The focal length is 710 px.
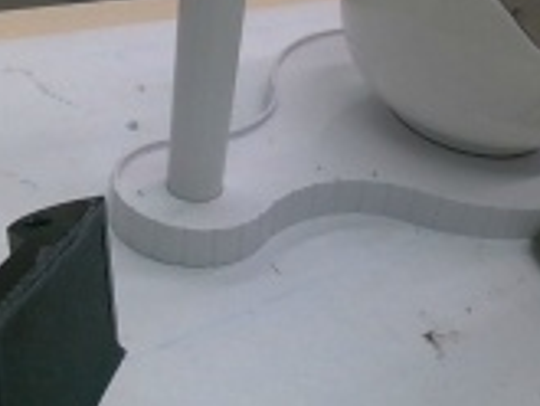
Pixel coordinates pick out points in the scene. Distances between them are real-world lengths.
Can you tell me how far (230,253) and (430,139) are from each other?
116 mm

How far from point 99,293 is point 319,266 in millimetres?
155

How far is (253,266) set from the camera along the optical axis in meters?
0.24

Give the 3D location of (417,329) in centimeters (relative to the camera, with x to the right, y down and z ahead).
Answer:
(4.9, 4.2, 23.1)

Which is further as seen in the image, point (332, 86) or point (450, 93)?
point (332, 86)

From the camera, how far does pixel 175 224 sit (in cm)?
23.3

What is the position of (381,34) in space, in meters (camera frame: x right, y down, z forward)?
(0.043, -0.065, 0.276)

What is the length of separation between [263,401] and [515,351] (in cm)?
8.9

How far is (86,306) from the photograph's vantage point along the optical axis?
0.311 feet

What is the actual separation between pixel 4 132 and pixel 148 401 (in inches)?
5.68

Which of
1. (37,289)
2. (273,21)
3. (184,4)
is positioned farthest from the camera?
(273,21)

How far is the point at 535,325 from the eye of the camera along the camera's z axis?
0.796 ft

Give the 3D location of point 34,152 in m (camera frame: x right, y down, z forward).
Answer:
(-0.091, -0.019, 0.277)

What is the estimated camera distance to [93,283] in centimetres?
9.7

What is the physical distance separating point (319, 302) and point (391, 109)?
12.6cm

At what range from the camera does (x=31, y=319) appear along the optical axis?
0.08 m

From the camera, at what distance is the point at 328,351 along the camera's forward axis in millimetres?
216

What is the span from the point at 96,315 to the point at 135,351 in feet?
0.36

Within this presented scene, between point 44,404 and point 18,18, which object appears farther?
point 18,18

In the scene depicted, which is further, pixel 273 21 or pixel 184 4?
pixel 273 21

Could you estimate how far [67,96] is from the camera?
316mm

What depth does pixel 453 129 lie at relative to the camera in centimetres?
28.6

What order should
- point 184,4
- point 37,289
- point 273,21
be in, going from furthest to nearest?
point 273,21, point 184,4, point 37,289
